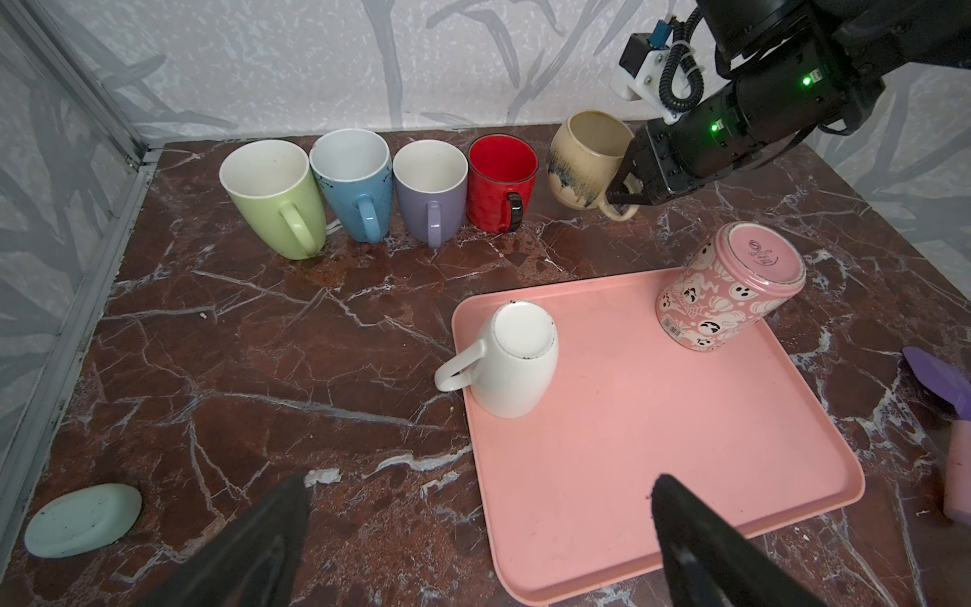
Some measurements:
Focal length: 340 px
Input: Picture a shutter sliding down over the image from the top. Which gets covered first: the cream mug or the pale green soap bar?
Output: The cream mug.
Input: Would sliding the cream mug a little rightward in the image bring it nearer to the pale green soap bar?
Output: No.
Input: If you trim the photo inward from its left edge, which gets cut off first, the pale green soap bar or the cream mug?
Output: The pale green soap bar.
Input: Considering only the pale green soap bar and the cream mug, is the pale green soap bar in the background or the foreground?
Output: The foreground.
